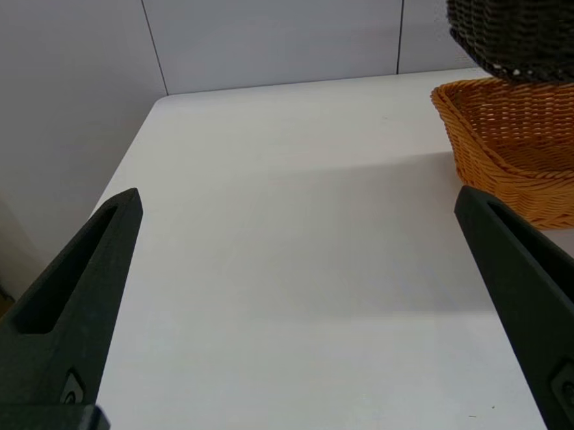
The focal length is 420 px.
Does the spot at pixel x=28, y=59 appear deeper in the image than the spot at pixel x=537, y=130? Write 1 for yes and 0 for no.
1

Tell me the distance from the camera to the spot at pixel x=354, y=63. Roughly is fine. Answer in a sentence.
Measured from the camera, the spot at pixel x=354, y=63 is 692 millimeters away.

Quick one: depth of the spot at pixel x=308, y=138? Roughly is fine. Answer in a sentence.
Measured from the camera, the spot at pixel x=308, y=138 is 568 millimeters away.

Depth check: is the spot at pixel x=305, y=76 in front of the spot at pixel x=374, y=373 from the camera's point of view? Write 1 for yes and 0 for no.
0

